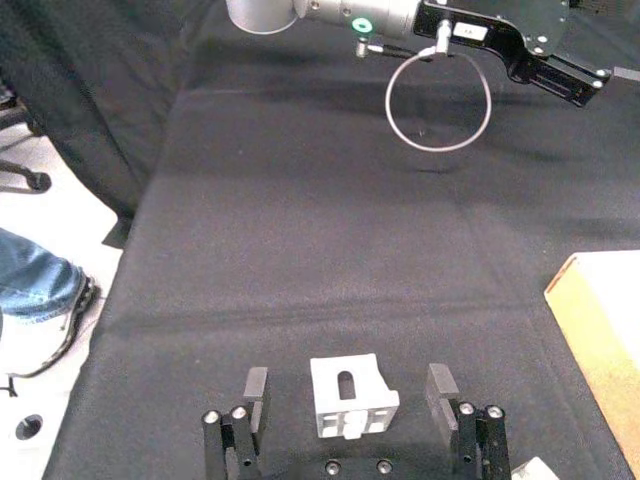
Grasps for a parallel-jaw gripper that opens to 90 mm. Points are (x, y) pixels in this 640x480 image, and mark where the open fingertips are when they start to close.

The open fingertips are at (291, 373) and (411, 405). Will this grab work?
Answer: Yes

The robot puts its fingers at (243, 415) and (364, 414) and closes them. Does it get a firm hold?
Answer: No

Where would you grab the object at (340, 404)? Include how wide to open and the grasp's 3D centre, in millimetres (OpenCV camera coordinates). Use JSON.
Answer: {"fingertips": [[290, 392], [405, 389]], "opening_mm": 58, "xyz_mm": [15, 75, 196]}

